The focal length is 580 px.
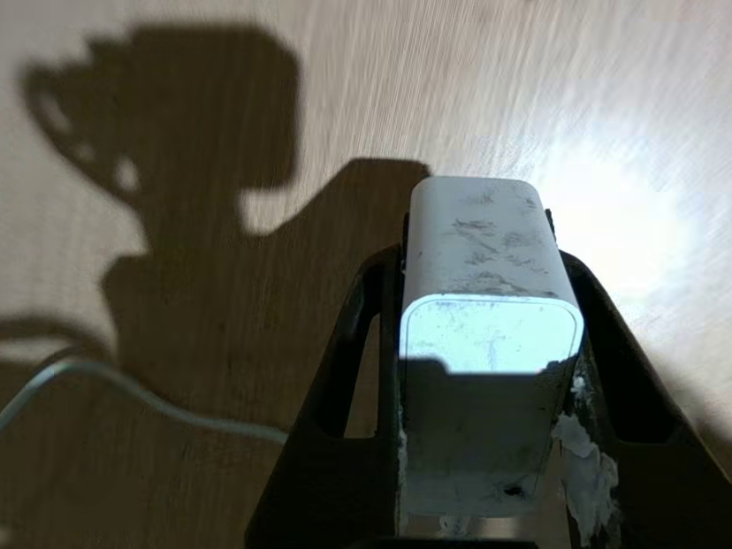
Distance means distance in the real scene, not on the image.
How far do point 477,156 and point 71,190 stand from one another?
14.2cm

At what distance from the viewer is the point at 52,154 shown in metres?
0.21

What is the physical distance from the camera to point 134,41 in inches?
7.83

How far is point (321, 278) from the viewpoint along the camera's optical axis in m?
0.21

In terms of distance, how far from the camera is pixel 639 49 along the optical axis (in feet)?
0.60

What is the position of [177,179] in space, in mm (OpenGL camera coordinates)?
(-64, 32, -205)

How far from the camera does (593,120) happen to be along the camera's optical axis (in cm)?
18.9

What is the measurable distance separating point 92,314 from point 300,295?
0.08m

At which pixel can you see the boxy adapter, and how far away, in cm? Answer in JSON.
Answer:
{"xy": [484, 256], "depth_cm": 10.7}

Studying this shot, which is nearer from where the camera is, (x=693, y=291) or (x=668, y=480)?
(x=668, y=480)

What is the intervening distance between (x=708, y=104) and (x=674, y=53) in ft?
0.07

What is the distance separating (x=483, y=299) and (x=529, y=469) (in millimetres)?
41

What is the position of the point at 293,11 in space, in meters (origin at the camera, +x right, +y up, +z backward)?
(-0.023, 0.086, -0.194)

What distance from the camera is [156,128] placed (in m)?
0.20

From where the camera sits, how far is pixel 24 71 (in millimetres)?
205

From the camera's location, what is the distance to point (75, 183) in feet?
0.69

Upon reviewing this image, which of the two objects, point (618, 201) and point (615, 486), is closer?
point (615, 486)
